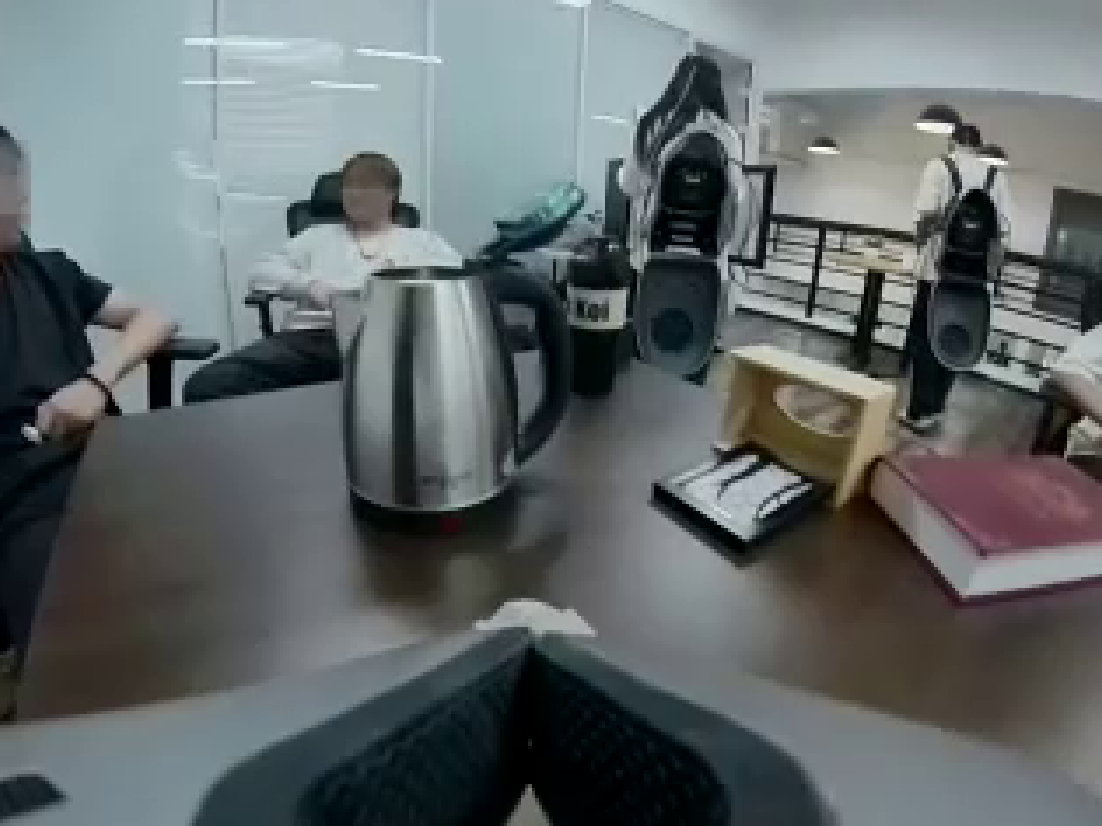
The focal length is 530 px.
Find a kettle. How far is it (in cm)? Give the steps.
Pixel: (435, 439)
Opposite edges: (458, 267), (458, 512)
Span in the image = 512 - 267 = 245 px
Real span ≈ 19.4 cm
Depth = focal length * real span / span in the image = 530 * 19.4 / 245 = 42.0 cm
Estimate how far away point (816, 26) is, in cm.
370.1
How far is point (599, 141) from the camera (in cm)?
347.3
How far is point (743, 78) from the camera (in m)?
4.186
